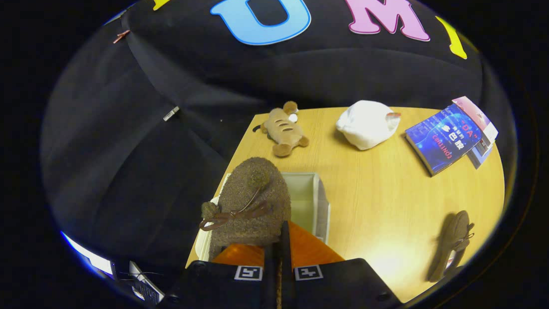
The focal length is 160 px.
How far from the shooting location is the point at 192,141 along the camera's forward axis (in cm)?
83.4

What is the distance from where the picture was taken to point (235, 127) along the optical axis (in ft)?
2.979

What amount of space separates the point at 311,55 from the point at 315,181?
515 mm

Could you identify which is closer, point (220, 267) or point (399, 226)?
point (220, 267)

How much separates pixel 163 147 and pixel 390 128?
0.944 meters

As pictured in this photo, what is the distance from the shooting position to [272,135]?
0.548 meters

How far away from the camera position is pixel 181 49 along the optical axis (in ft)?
1.707

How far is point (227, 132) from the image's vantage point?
3.003ft

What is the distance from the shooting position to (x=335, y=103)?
63.4 cm

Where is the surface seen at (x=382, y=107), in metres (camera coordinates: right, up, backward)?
(0.288, 0.149, -0.355)

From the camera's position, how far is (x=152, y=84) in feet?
2.079

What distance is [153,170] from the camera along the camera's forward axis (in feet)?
2.140

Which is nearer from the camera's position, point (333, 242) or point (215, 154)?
point (333, 242)

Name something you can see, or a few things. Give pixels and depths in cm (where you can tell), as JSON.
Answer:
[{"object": "tan stuffed mouse toy", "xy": [283, 131], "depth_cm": 50.9}, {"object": "fuzzy brown shoe", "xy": [250, 200]}, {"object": "wooden table", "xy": [380, 195], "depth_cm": 32.7}, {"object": "open white storage box", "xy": [313, 200]}]

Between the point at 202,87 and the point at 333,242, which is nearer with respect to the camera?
the point at 333,242

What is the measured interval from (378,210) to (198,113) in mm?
930

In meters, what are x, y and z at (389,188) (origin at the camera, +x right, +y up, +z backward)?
(0.287, -0.096, -0.328)

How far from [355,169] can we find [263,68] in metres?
0.545
